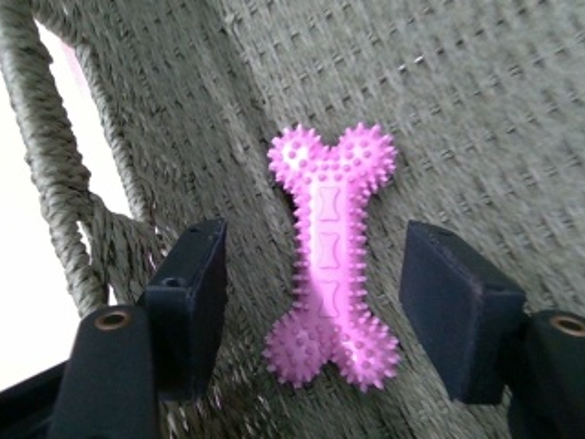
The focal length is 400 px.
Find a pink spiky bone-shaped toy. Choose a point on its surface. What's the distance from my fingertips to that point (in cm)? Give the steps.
Where the fingertips would meet: at (306, 242), depth ≈ 11.2 cm
Pink spiky bone-shaped toy: at (328, 330), depth ≈ 16.9 cm
Forward = object depth - fingertip depth = 16.9 - 11.2 = 5.7 cm
Right of the fingertips ≈ 1.4 cm
Down from the fingertips ≈ 4.1 cm
Straight-line distance = sqrt(forward^2 + right^2 + down^2) = sqrt(5.7^2 + 1.4^2 + 4.1^2) = 7.2 cm
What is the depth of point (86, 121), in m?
0.244
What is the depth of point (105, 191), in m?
0.236
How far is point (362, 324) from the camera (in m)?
0.169
